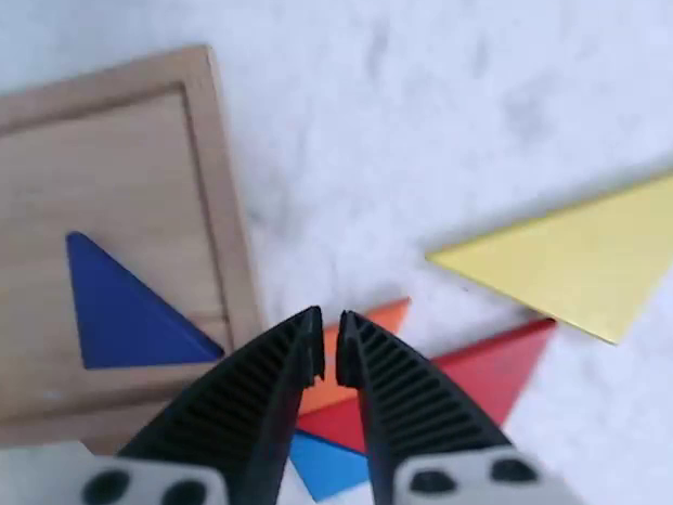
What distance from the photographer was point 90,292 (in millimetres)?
166

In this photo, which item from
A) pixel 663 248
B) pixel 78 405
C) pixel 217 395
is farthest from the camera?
pixel 78 405

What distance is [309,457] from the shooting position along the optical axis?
0.17 metres

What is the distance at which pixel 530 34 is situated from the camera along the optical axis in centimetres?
14.4

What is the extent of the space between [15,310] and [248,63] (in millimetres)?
120

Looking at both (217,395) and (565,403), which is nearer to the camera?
(217,395)

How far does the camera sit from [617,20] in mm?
141

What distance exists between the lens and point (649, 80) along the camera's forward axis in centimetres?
14.4

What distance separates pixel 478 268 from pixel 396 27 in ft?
0.26

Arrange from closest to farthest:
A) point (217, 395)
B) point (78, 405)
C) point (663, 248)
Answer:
point (217, 395)
point (663, 248)
point (78, 405)

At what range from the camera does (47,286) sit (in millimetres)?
174

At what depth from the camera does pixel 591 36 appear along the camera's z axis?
5.61 inches

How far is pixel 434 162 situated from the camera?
0.508 ft

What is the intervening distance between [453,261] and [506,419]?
0.191 ft

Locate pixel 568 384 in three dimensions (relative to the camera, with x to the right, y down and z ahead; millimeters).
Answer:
(80, 46, 168)

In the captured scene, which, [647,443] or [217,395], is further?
[647,443]

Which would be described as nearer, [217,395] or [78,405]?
[217,395]

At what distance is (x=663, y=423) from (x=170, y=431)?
168mm

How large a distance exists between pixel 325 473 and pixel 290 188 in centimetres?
10.1

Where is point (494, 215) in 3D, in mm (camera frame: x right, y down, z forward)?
(51, -12, 157)

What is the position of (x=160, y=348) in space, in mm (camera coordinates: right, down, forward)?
(-59, 32, 167)

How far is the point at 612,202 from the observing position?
14.8 cm

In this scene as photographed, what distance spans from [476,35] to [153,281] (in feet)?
0.43
